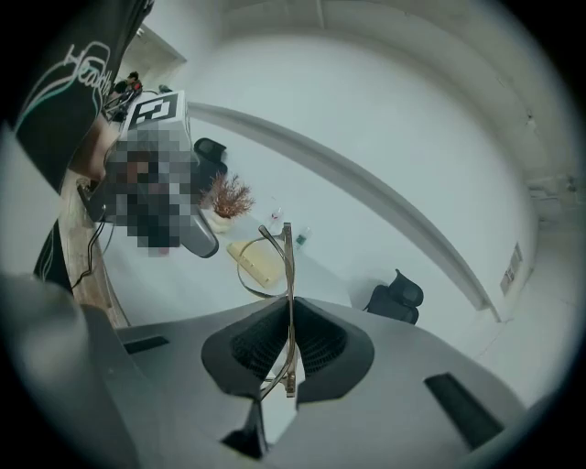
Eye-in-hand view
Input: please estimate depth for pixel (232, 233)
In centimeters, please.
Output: 69.0 cm
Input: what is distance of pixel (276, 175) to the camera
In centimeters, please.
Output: 106.8 cm
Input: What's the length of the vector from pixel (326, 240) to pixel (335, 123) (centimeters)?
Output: 84.9 cm
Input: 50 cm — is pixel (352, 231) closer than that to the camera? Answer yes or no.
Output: no
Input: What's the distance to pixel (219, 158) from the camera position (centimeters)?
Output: 108.7 cm
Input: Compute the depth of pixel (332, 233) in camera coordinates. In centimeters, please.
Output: 101.7 cm
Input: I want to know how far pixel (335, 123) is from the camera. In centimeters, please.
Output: 78.6 cm
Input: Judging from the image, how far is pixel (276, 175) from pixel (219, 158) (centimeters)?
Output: 57.1 cm
